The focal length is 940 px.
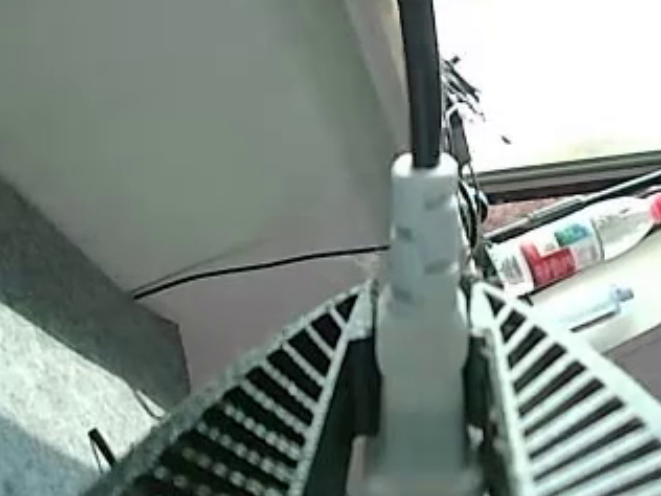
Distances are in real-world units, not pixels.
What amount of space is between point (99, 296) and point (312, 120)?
0.20 metres

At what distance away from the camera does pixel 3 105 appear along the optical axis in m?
0.57

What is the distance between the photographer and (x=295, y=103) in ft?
2.04

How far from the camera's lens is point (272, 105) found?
0.62m

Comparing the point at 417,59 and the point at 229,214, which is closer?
the point at 417,59

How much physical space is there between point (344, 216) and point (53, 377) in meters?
0.25

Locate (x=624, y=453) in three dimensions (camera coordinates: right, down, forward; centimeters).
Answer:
(3.0, 2.1, 9.6)

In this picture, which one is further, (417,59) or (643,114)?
(643,114)

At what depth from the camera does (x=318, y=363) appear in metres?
0.13

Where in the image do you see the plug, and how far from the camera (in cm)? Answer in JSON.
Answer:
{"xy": [423, 390], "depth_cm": 12.8}

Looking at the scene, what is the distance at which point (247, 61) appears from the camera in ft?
1.90

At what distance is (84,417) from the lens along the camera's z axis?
60.8 cm

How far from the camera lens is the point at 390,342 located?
12.7 centimetres

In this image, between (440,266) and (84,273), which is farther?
(84,273)

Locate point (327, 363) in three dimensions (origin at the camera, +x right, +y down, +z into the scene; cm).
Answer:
(0.0, 1.5, 12.4)

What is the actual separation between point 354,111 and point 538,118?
0.69m

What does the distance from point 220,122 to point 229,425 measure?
0.52 m

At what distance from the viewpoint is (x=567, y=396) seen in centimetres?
10.6
